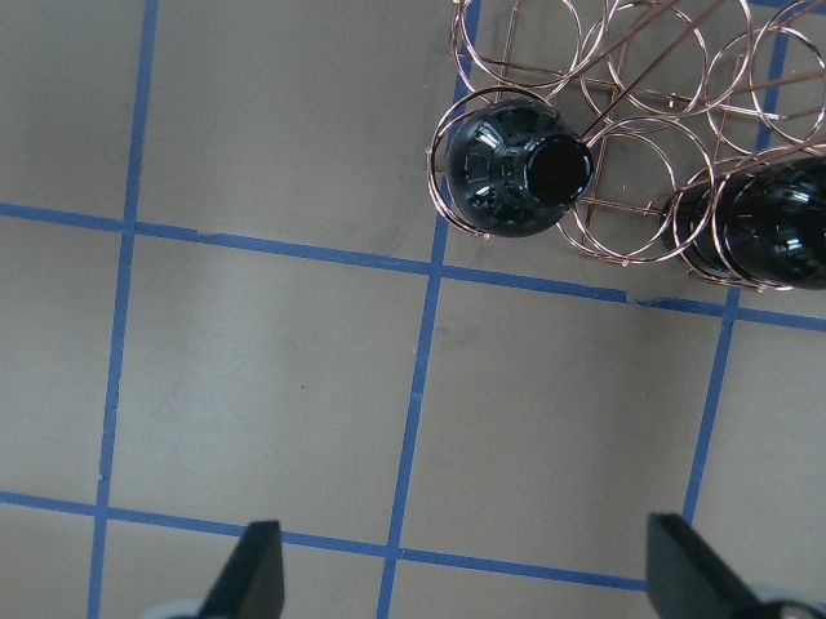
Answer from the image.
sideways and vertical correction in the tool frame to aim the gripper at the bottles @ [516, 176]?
Right by 2.6 centimetres and up by 10.0 centimetres

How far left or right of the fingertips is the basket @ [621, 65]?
Right by 14.4 centimetres

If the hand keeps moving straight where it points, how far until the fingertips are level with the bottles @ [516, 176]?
About 7.8 centimetres

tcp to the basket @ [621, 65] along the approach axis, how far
About 32.3 centimetres

